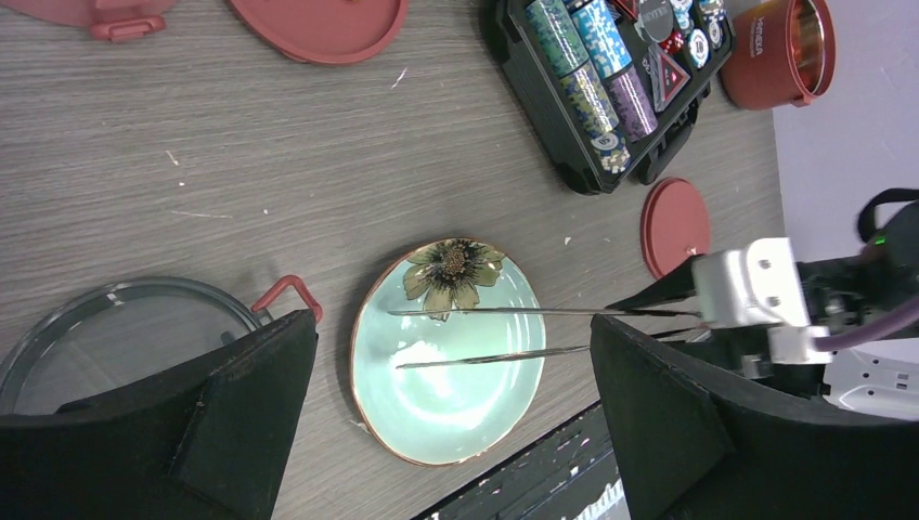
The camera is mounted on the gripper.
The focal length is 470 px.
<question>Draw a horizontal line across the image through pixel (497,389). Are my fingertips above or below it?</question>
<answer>above</answer>
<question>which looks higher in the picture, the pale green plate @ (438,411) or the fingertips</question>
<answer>the fingertips</answer>
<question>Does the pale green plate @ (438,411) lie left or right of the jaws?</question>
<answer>left</answer>
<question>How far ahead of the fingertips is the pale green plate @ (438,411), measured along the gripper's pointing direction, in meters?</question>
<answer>0.085 m</answer>
